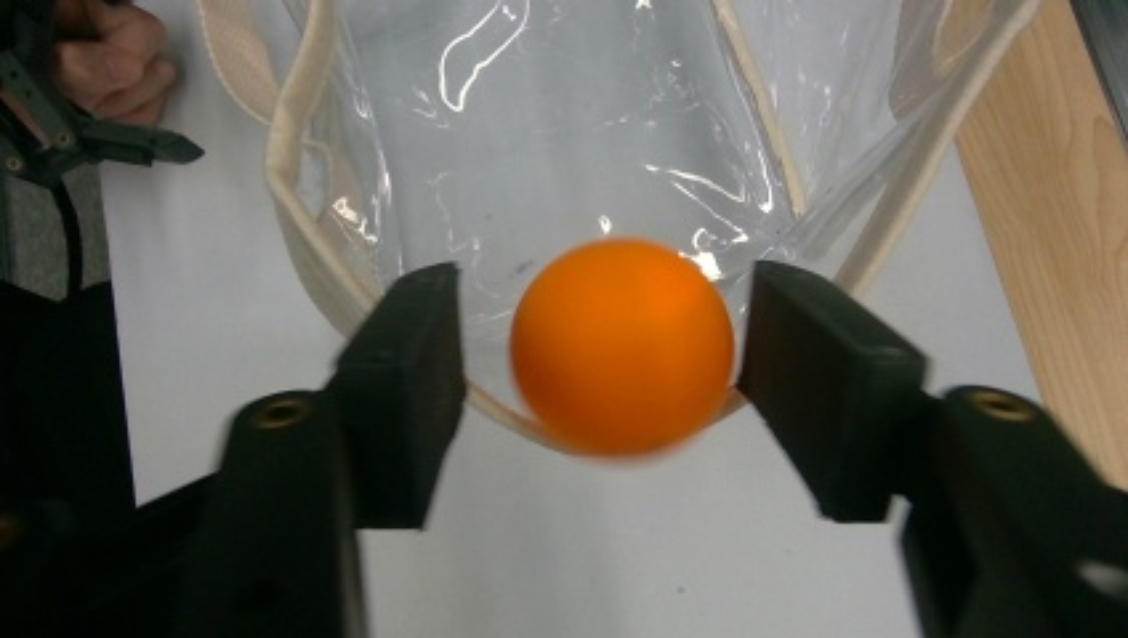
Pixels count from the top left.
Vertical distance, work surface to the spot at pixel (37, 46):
10 centimeters
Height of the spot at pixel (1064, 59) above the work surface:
0 centimeters
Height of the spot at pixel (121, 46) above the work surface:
6 centimeters
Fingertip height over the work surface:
21 centimeters
